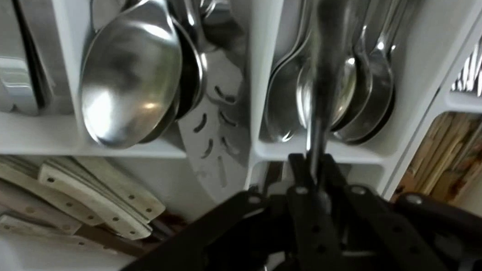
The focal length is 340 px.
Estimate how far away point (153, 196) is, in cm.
31.8
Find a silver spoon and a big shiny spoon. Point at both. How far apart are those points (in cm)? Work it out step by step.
Silver spoon: at (327, 55), depth ≈ 14.4 cm
Big shiny spoon: at (130, 71), depth ≈ 20.1 cm
Gap in the image plane ≈ 10.4 cm
Depth gap = 20.1 - 14.4 = 5.7 cm
Total distance = sqrt(gap in the image plane^2 + depth gap^2) = sqrt(10.4^2 + 5.7^2) = 11.9 cm
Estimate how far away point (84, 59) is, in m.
0.208
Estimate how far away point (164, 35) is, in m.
0.204
